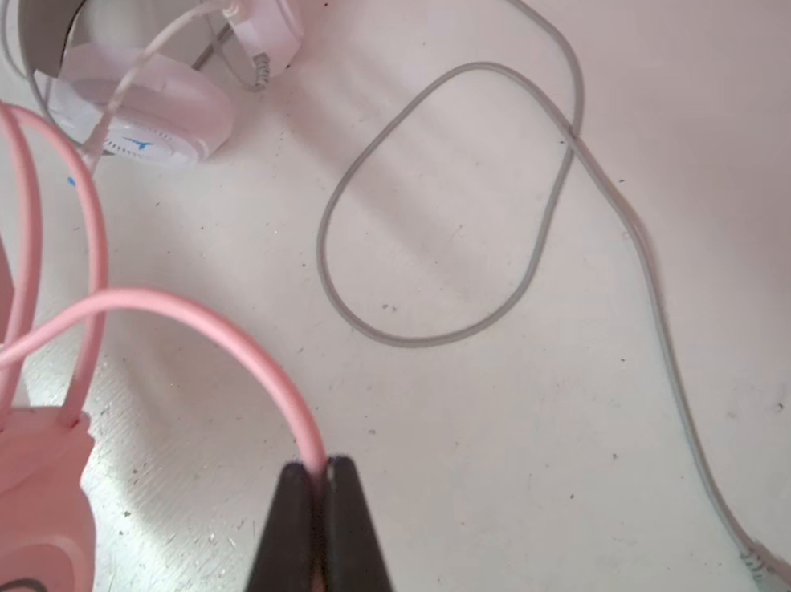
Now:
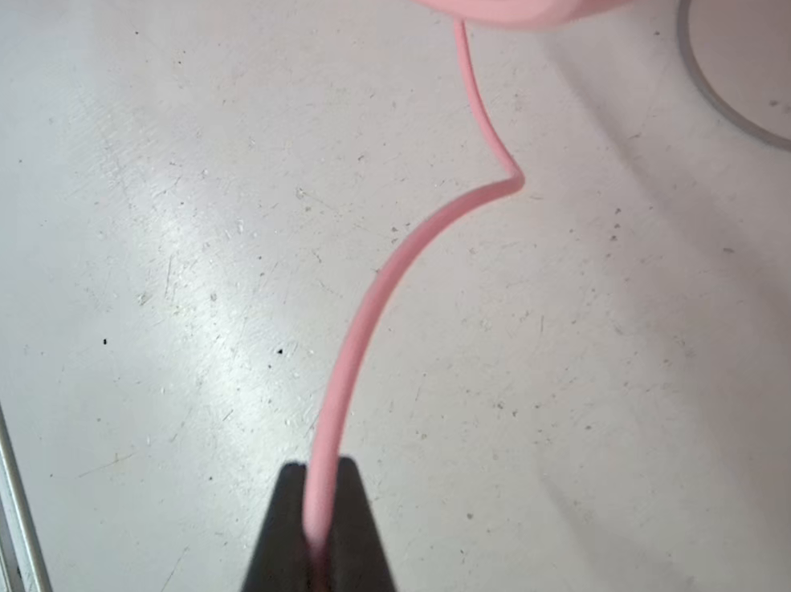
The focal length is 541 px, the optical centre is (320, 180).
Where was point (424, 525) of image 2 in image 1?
out of view
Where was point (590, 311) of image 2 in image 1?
hidden
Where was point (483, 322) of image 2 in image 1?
[210, 540]
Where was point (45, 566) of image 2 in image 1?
out of view
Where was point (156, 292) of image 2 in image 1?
out of view
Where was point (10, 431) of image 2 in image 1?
out of view
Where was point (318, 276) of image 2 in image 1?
hidden
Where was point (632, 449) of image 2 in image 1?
out of view
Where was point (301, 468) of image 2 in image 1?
moved
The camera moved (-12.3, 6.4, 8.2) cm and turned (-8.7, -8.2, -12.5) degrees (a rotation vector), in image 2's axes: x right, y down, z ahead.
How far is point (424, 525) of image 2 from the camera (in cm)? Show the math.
Match in image 1: out of view, so can't triangulate
Depth ≈ 23.5 cm
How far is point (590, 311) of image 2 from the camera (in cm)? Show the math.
Match in image 1: hidden, so can't triangulate
Depth ≈ 23.4 cm
